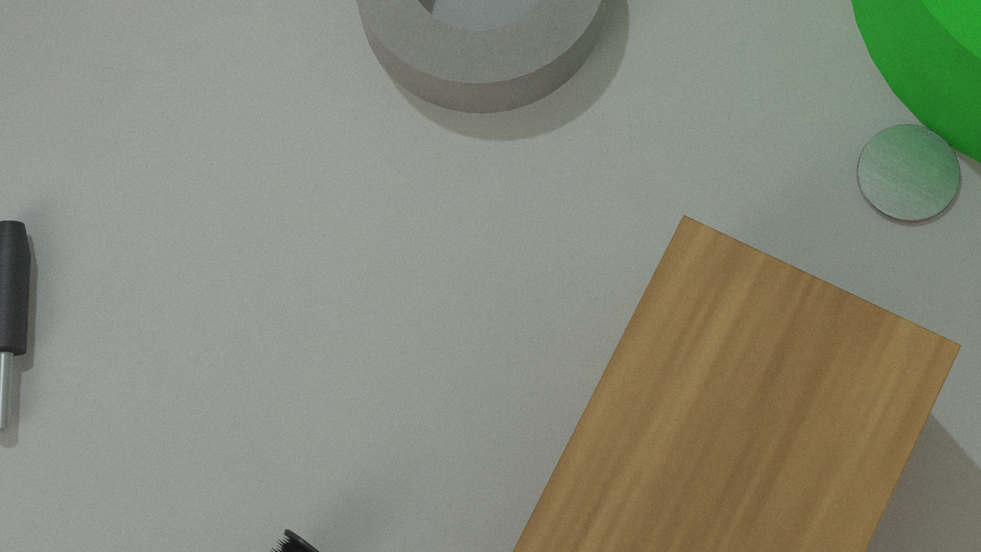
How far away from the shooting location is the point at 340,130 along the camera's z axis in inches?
19.06

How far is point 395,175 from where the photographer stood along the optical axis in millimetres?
481

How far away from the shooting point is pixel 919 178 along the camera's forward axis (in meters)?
0.474

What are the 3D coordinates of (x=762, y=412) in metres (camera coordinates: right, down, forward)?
(0.052, 0.026, 0.411)

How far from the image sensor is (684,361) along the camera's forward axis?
41.5 centimetres

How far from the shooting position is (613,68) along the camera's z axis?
0.486m

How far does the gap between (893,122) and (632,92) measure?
5.8cm

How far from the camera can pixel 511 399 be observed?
46.6cm

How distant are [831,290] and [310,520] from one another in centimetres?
12.4

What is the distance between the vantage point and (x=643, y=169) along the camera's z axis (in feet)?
1.572

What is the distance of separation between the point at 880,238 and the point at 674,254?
0.237 feet

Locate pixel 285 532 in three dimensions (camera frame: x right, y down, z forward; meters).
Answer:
(-0.043, 0.053, 0.446)

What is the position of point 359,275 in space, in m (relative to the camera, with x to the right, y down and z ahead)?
(-0.029, 0.000, 0.475)

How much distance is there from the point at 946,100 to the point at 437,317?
11.9 centimetres

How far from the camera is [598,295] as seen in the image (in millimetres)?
472

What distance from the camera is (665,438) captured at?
0.411 m

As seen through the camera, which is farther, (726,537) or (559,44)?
(559,44)

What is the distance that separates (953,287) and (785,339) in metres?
0.070

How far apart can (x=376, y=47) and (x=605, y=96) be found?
5.2 centimetres

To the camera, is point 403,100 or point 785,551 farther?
point 403,100

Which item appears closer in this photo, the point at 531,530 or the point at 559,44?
the point at 531,530
